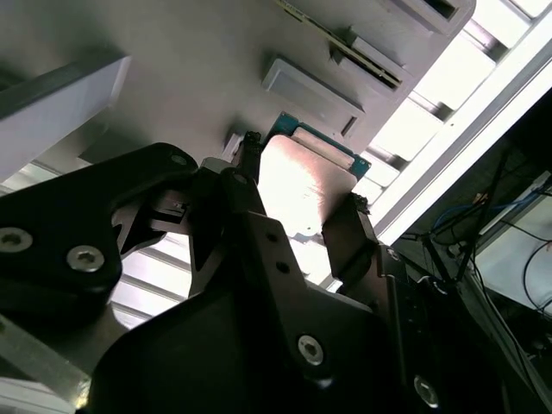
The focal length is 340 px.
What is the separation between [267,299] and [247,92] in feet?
0.492

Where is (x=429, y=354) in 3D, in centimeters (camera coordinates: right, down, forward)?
(3.5, 3.4, 7.6)

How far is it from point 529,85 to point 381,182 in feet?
0.322

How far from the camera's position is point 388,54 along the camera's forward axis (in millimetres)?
179

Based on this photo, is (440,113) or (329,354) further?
(440,113)

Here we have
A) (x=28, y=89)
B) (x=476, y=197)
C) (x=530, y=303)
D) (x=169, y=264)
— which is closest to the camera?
(x=28, y=89)

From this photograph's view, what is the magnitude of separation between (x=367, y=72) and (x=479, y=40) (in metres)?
0.073

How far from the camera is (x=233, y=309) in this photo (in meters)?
0.073

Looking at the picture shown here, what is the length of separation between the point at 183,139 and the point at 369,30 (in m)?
0.121

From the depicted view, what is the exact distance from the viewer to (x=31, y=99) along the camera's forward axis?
0.118 m

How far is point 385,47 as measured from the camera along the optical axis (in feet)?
0.582

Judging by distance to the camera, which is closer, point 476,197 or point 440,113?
point 440,113

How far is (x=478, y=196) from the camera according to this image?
1.219 metres

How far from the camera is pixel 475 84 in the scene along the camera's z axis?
0.195 metres

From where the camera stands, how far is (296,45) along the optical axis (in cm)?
17.8

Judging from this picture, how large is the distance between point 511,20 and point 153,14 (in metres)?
0.185

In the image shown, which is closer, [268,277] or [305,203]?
[268,277]

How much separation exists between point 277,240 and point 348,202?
0.068 meters

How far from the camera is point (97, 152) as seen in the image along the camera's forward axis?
19.2 cm

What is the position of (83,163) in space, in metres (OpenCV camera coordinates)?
(-0.099, -0.022, 0.176)

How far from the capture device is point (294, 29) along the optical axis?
17.4cm

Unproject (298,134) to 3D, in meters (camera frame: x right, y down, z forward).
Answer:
(0.010, -0.028, 0.134)

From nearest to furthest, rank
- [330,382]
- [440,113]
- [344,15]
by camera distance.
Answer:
[330,382]
[344,15]
[440,113]
